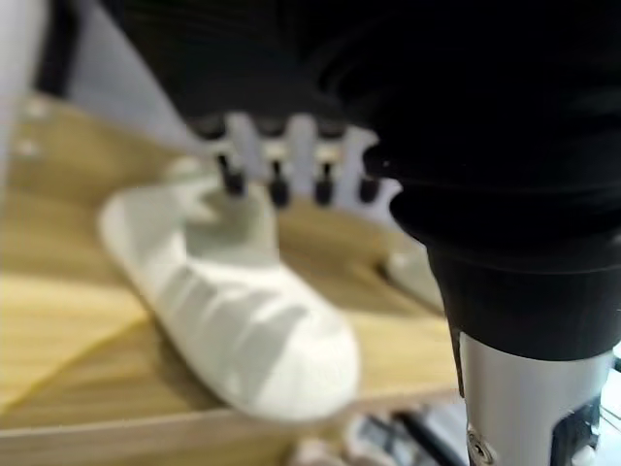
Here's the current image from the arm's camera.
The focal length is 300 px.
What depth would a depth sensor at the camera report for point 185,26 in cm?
roughly 7.0 cm

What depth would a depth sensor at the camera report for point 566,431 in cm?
roughly 8.8 cm

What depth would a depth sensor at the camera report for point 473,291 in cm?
roughly 8.1 cm

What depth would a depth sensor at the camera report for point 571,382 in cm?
roughly 8.1 cm

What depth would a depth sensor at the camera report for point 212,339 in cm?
roughly 14.6 cm

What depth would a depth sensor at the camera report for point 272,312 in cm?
roughly 16.1 cm

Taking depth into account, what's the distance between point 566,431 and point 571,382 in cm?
roughly 1.9 cm

